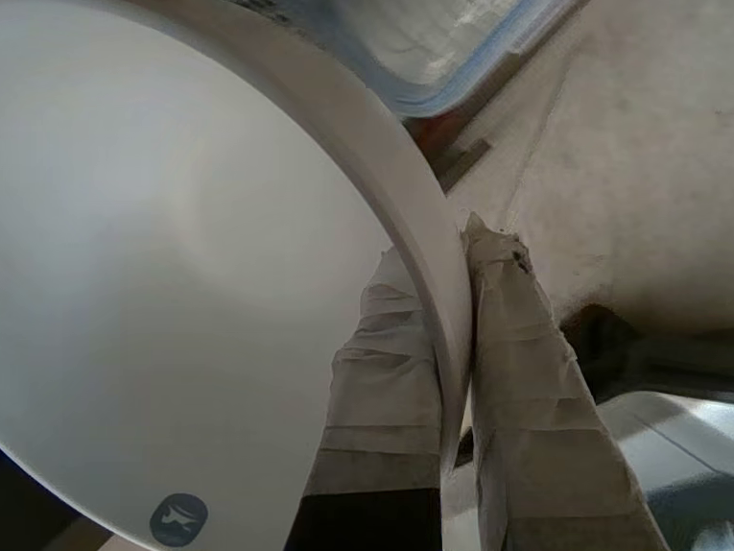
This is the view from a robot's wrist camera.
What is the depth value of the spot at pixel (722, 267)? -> Close to 60.6 cm.
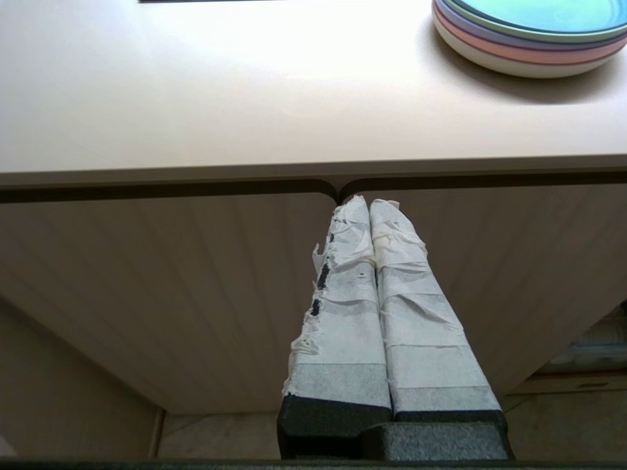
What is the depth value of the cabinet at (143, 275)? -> Close to 49.1 cm.
